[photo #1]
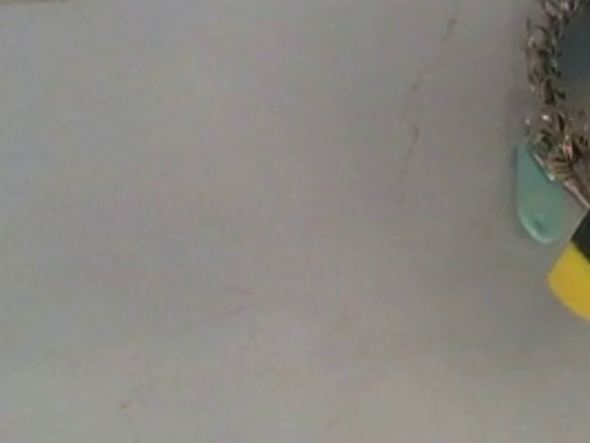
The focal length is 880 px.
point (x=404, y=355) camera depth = 27.6 centimetres.
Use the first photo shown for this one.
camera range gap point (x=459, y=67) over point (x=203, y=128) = 5.6 centimetres.
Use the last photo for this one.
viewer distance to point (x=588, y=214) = 22.5 centimetres.
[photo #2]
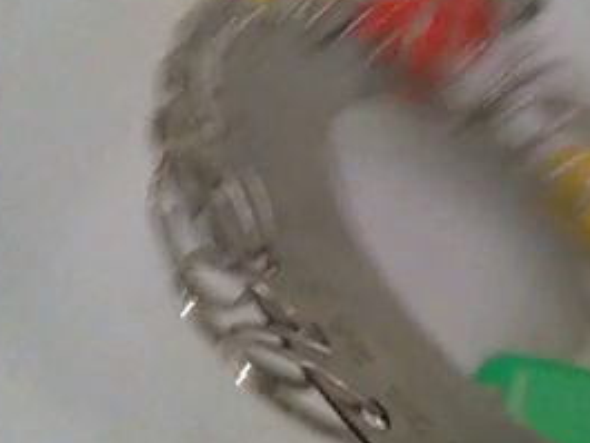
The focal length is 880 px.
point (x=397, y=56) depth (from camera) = 21.9 centimetres.
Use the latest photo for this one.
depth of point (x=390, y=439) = 10.8 centimetres.
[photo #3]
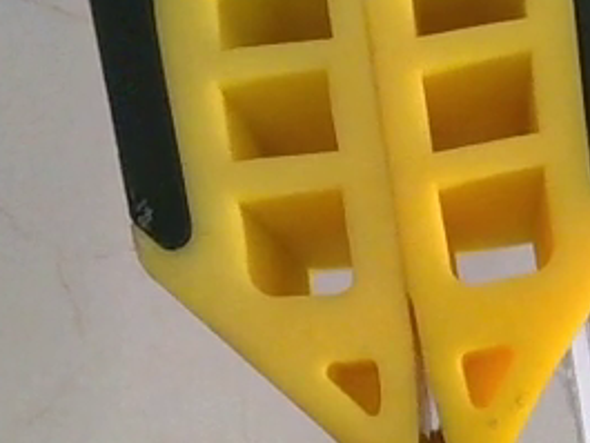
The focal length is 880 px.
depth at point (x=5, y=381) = 40.8 centimetres.
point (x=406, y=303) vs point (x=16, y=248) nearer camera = Point (x=406, y=303).
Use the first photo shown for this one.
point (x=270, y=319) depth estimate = 26.5 centimetres.
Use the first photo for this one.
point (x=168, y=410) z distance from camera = 24.3 centimetres.
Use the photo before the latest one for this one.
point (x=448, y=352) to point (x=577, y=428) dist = 3.7 centimetres.
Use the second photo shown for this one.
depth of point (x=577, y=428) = 19.7 centimetres.
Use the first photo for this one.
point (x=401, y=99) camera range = 32.3 centimetres.
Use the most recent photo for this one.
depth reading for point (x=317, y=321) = 8.7 centimetres.
